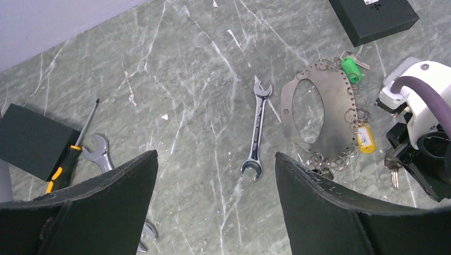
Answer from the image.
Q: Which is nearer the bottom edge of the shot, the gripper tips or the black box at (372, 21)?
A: The gripper tips
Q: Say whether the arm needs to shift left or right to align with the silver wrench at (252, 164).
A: Right
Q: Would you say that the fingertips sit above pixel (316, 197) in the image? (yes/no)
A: Yes
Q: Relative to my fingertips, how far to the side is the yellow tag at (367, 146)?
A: 8.9 inches right
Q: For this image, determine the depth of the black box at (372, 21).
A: Around 15.0 inches
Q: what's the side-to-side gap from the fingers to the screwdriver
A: 11.0 inches left
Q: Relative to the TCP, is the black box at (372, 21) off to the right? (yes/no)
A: Yes
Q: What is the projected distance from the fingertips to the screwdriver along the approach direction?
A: Around 3.6 inches
